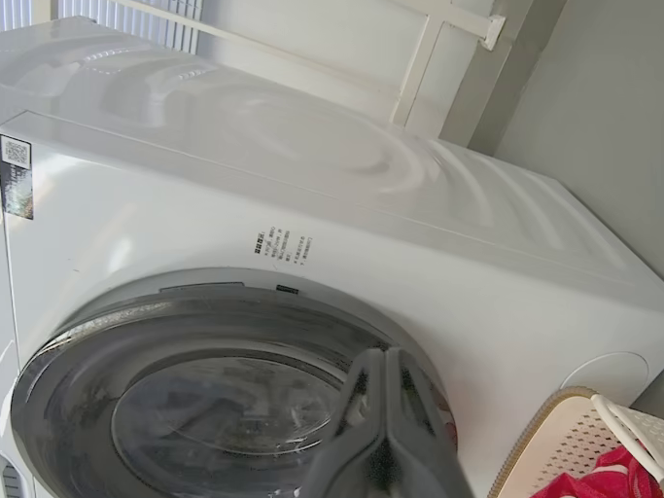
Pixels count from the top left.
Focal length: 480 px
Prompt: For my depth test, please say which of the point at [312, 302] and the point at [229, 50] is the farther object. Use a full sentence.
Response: Of the pair the point at [312, 302] and the point at [229, 50], the one farther out is the point at [229, 50].

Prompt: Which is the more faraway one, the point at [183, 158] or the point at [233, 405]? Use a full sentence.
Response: Between the point at [183, 158] and the point at [233, 405], the greater distance from the camera belongs to the point at [233, 405].

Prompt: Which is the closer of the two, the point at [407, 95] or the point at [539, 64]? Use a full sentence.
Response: Comparing the point at [407, 95] and the point at [539, 64], the smaller distance from the camera belongs to the point at [539, 64].

